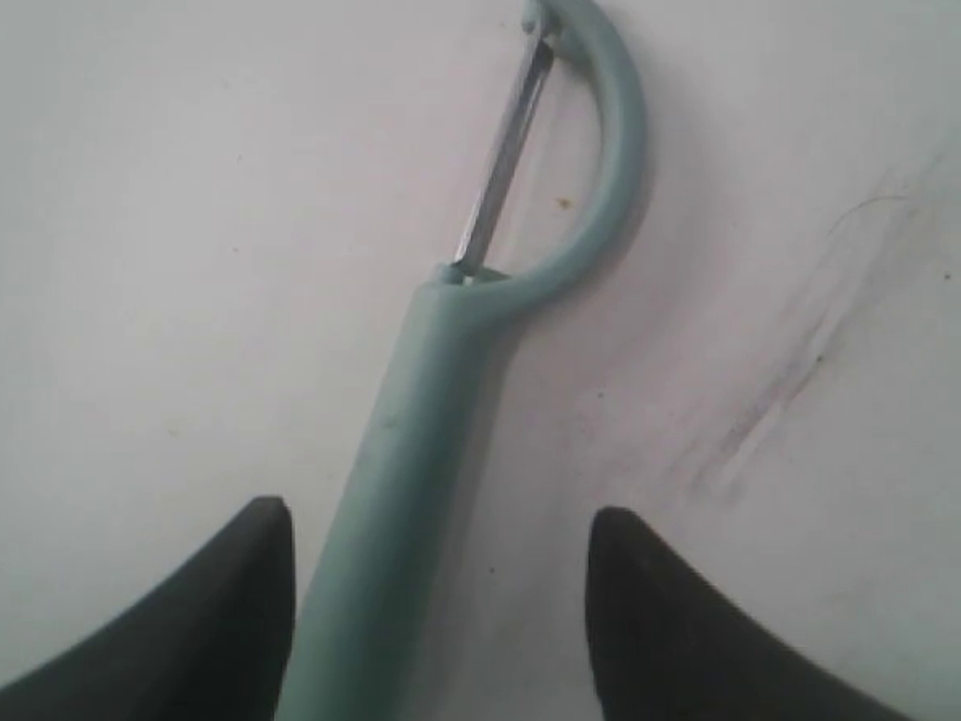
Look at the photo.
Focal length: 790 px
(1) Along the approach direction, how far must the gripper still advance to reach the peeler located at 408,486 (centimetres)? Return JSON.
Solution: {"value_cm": 2.7}
